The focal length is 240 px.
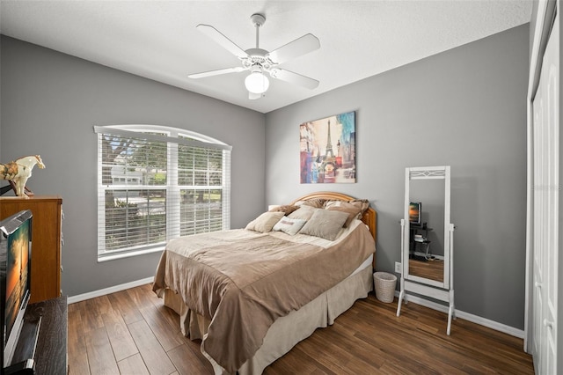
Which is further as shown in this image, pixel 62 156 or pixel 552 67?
pixel 62 156

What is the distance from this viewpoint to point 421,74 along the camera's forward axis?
9.05 ft

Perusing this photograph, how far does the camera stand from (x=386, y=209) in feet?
9.97

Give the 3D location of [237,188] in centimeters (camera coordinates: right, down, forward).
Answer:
(-77, 2, 431)

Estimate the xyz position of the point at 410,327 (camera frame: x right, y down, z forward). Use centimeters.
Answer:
(121, 132, 228)

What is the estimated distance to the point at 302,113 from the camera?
4.03 m

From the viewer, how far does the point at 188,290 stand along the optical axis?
78.9 inches

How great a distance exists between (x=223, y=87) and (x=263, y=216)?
194cm

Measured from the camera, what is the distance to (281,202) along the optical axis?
14.3 ft

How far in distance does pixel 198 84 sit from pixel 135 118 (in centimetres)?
94

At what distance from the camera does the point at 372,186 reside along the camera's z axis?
3.18 m

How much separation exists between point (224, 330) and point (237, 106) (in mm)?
3620

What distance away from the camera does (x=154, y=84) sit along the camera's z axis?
3305 millimetres

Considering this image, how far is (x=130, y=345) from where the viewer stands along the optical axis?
78.7 inches

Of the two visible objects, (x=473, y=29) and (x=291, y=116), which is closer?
(x=473, y=29)

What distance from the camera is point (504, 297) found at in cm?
224

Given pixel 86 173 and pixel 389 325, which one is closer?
pixel 389 325

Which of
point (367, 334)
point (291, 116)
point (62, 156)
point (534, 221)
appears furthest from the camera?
point (291, 116)

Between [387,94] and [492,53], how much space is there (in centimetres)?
100

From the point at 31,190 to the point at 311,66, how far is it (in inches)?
130

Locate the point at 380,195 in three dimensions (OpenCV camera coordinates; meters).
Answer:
(1.26, 0.11, 3.10)

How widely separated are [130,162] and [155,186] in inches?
16.8

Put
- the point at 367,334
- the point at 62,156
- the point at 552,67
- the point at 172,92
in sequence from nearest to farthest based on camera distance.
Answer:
the point at 552,67, the point at 367,334, the point at 62,156, the point at 172,92
